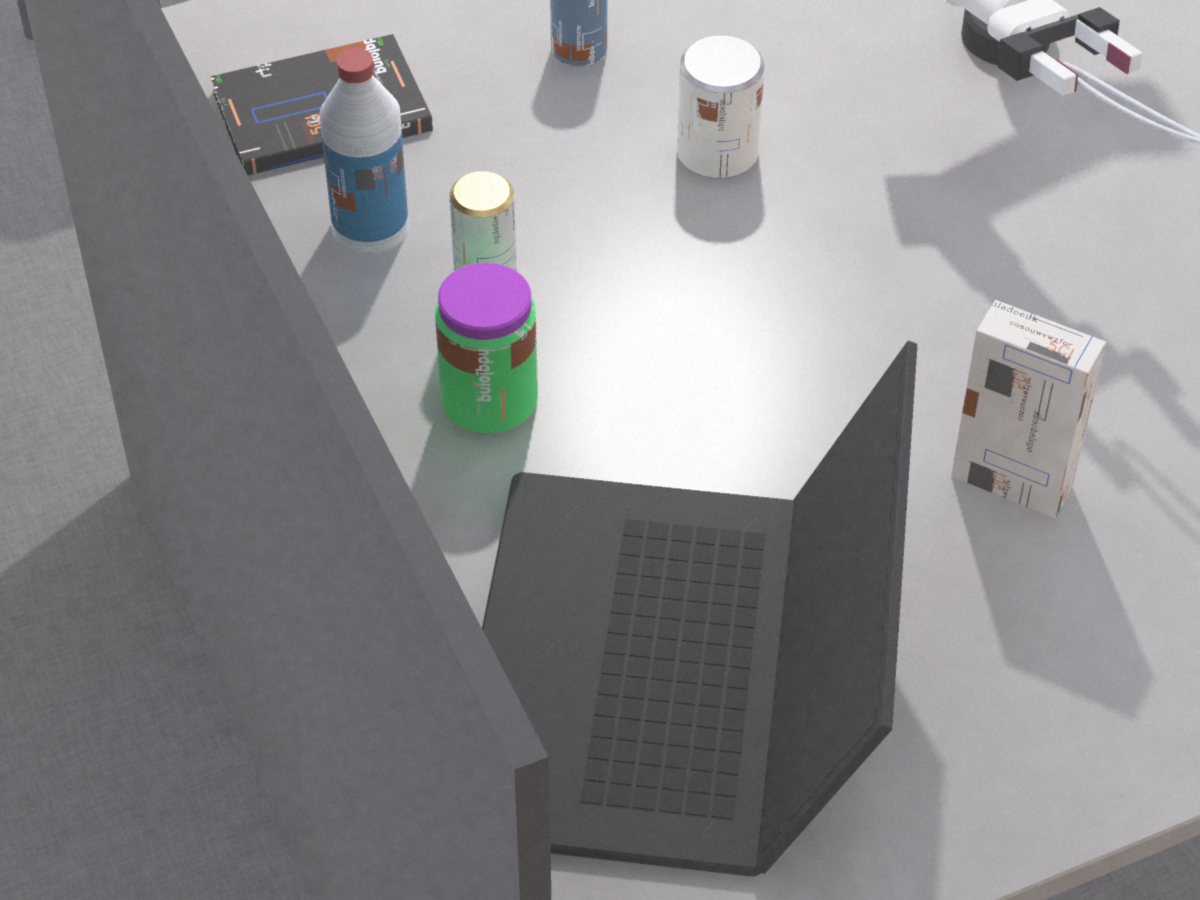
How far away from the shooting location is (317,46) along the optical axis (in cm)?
234.8

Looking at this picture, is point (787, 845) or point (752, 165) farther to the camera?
point (752, 165)

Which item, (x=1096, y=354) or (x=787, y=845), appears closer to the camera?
(x=787, y=845)

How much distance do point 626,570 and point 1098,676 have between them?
1.209 ft

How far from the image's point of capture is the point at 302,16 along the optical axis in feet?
7.797

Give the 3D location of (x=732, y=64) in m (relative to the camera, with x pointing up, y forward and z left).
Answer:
(0.336, 2.168, -0.115)

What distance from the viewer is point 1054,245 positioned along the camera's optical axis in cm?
218.1

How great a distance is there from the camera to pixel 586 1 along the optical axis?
7.436ft

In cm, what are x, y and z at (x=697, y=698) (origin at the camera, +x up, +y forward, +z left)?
(-18.5, 185.6, -7.3)

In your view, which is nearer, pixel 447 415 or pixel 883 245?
pixel 447 415

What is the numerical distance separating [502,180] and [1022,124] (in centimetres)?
53.2

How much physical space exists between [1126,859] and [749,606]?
1.106 ft

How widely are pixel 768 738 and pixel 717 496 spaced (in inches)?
9.12

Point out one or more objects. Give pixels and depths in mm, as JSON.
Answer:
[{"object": "laptop", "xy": [707, 645], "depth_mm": 1887}, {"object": "book", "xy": [293, 98], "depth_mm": 2274}]

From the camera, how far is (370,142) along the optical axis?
2.073 m

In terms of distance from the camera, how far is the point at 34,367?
2.966 meters

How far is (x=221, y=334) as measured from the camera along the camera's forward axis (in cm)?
183.3

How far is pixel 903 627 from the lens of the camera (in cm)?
191.3
